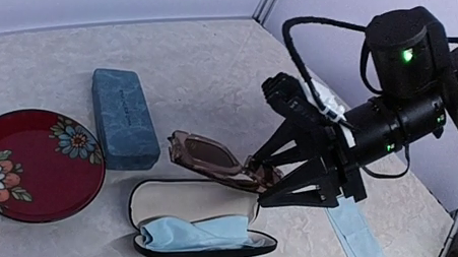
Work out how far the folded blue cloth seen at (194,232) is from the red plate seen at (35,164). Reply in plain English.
Roughly 19.5 cm.

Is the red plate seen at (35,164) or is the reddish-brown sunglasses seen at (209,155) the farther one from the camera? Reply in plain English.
It would be the red plate.

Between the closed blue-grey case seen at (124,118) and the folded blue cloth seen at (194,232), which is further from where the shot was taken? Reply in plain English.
Looks like the closed blue-grey case.

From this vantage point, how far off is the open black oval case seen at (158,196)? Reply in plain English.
Looks like 40.1 cm.

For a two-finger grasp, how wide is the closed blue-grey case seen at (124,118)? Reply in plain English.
The closed blue-grey case seen at (124,118): about 7.4 cm.

